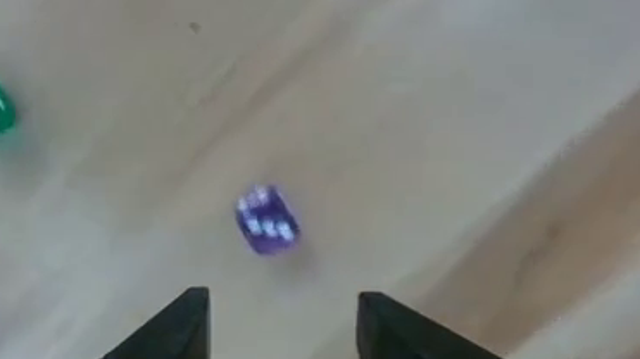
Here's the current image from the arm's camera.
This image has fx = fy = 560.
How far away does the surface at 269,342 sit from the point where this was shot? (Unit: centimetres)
From the viewpoint of this photo, the surface at 269,342 is 16.8 cm away.

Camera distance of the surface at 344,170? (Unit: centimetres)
Measured from the camera, the surface at 344,170 is 15.8 cm away.

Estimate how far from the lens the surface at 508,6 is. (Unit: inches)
The camera sees the surface at 508,6 at a depth of 6.1 in.

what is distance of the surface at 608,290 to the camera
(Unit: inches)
Along the camera's viewing axis, the surface at 608,290 is 7.1 in out.

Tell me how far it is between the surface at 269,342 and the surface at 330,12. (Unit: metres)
Between the surface at 269,342 and the surface at 330,12, the distance is 0.096 m.

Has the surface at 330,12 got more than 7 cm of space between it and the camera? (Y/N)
Y

